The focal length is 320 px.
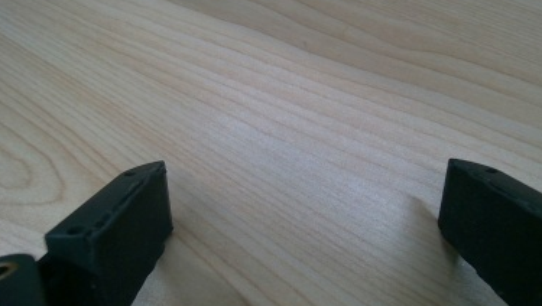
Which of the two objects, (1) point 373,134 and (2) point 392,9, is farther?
(2) point 392,9

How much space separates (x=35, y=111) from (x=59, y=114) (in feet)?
0.033

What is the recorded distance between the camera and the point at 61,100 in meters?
0.125

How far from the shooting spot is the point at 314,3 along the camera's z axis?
0.150 m

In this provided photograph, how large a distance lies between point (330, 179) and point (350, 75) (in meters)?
0.048

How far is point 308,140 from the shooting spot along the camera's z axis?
115 mm

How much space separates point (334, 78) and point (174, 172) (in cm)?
7.3

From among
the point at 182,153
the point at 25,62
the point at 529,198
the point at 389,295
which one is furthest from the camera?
the point at 25,62

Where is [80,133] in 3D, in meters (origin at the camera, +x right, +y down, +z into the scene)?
(-0.071, -0.007, 0.118)

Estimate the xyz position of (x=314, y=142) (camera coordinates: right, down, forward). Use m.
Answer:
(0.016, -0.004, 0.114)

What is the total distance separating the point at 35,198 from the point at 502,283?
13.5cm

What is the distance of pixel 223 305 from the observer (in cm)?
9.0

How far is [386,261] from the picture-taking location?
94mm

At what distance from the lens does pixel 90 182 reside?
0.357ft

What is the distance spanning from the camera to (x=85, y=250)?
0.055 metres

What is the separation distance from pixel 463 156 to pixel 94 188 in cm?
12.9

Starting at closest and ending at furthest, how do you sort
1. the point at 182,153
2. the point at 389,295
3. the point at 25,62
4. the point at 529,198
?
1. the point at 529,198
2. the point at 389,295
3. the point at 182,153
4. the point at 25,62

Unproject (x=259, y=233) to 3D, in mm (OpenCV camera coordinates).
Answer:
(-4, 25, 99)

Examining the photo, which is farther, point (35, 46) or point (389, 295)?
point (35, 46)

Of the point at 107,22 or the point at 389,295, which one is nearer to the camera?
the point at 389,295

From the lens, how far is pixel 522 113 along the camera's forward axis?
4.67 inches

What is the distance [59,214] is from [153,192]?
0.049 metres

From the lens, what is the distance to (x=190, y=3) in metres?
0.152
